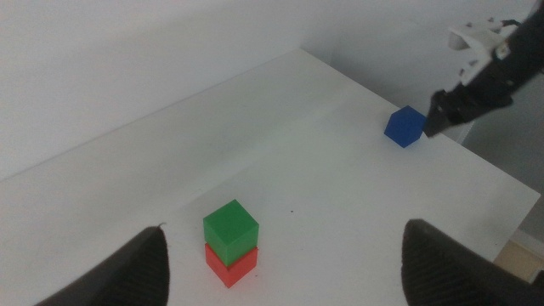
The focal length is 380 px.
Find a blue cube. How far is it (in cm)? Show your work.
Position in the image: (405, 126)
Edge pixels: (395, 141), (416, 110)
Apparent size = √((416 - 395)² + (141 - 110)²) = 37 px
Real size ≈ 6.9 cm
Depth = focal length · real size / apparent size = 380 · 6.9 / 37 = 70.9 cm
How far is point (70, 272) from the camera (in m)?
0.54
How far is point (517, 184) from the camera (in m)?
0.69
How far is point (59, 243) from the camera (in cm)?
56.6
